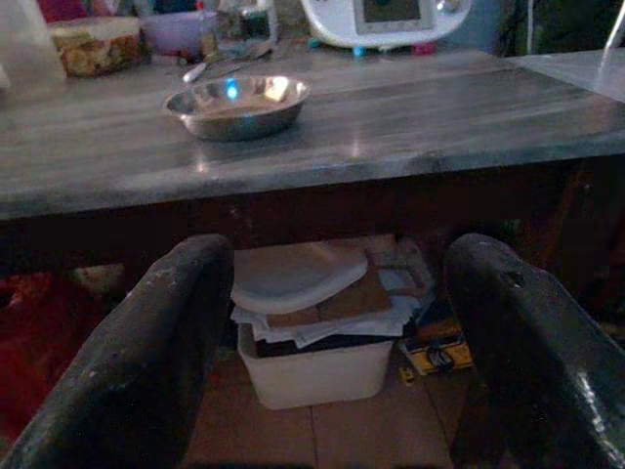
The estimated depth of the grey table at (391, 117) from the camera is 0.39 m.
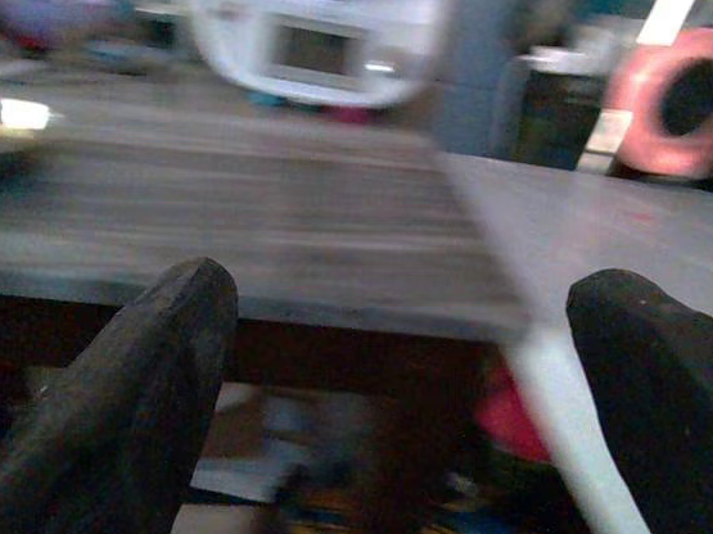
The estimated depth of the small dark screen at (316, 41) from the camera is 0.60 m.
